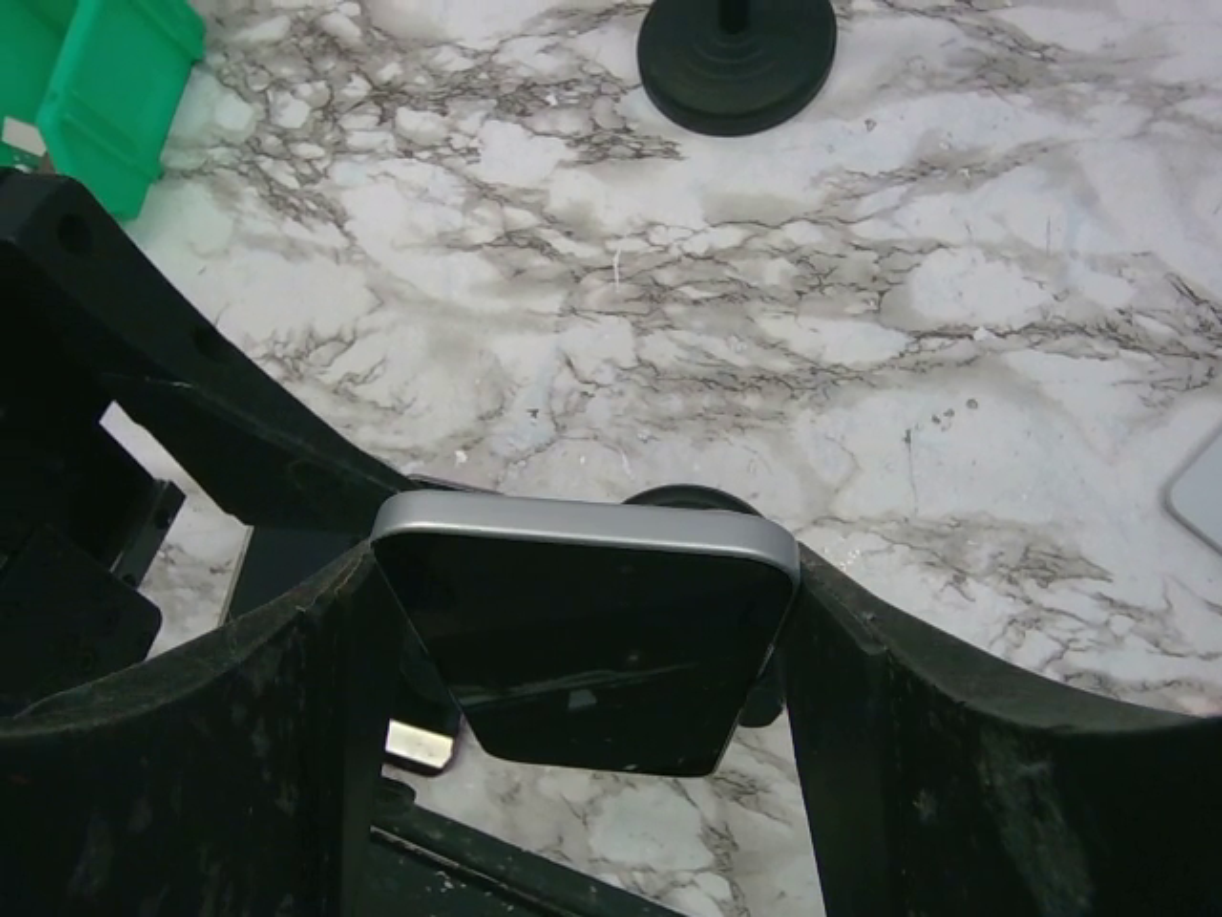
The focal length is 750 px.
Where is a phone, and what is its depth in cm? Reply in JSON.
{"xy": [600, 635], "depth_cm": 13.7}
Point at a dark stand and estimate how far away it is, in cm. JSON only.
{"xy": [732, 67], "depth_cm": 41.2}
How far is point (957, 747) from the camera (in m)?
0.066
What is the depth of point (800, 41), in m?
0.409
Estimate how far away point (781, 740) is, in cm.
35.4
